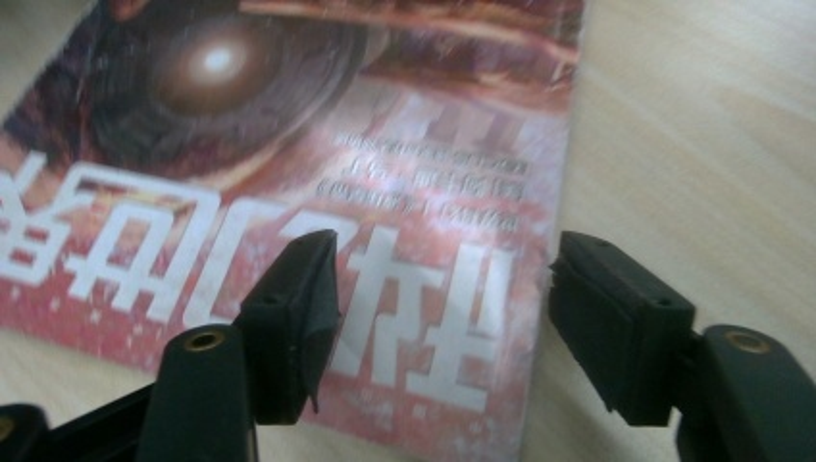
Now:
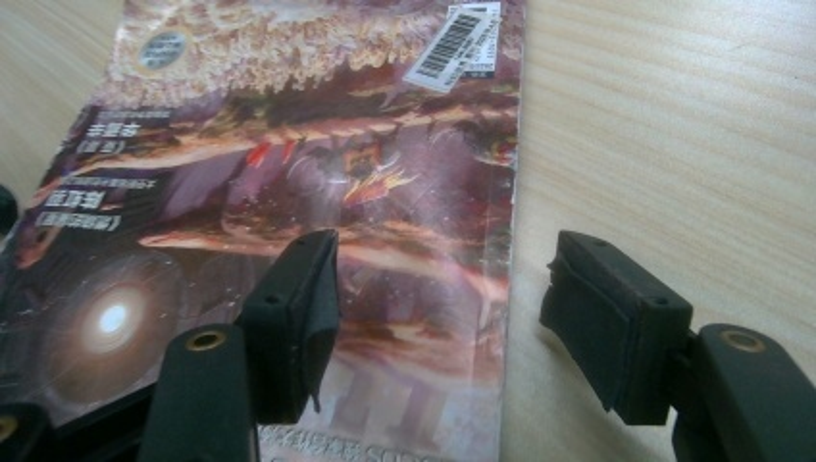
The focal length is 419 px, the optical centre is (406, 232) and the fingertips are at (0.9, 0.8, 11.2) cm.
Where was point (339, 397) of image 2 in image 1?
[431, 121]
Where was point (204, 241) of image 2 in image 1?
[304, 5]
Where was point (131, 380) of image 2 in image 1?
[240, 103]
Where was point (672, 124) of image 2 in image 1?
out of view
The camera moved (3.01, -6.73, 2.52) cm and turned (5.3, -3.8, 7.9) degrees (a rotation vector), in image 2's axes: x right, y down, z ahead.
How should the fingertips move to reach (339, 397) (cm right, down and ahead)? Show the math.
Match in image 1: (431, 121)
Lens distortion: small
Corrected for the turn = (431, 121) rotated by (-5.3, 3.8, -7.9) degrees = (446, 157)
Shift in y = 157 - 397 = -240 px
Pixels from centre = 157 - 232 = -75 px
Depth = (focal length * move down - pixels from centre * move ahead) / shift = (419 * (-6.73) - (-75) * 2.52) / (-240) = (-2819.87 - (-189)) / (-240) = -2630.87 / (-240) = 11.0 cm
Right of the camera = (x - centre x) * depth / focal length = (339 - 406) * 11.0 / 419 = -1.8 cm
Down from the camera = (y - centre y) * depth / focal length = (397 - 232) * 11.0 / 419 = 4.3 cm
Offset = (right, down, depth) - fingertips = (-1.8, 4.3, 11.0) - (0.9, 0.8, 11.2) = (-2.7, 3.5, -0.2) cm
Between the fingers? no
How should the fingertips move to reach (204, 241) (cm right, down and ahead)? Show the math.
Match in image 1: (304, 5)
Lens distortion: small
Corrected for the turn = (304, 5) rotated by (-5.3, 3.8, -7.9) degrees = (311, 69)
Shift in y = 69 - 241 = -172 px
Pixels from centre = 69 - 232 = -163 px
Depth = (focal length * move down - pixels from centre * move ahead) / shift = (419 * (-6.73) - (-163) * 2.52) / (-172) = (-2819.87 - (-410.76)) / (-172) = -2409.11 / (-172) = 14.0 cm
Right of the camera = (x - centre x) * depth / focal length = (204 - 406) * 14.0 / 419 = -6.7 cm
Down from the camera = (y - centre y) * depth / focal length = (241 - 232) * 14.0 / 419 = 0.3 cm
Offset = (right, down, depth) - fingertips = (-6.7, 0.3, 14.0) - (0.9, 0.8, 11.2) = (-7.6, -0.5, 2.8) cm
Between the fingers? no
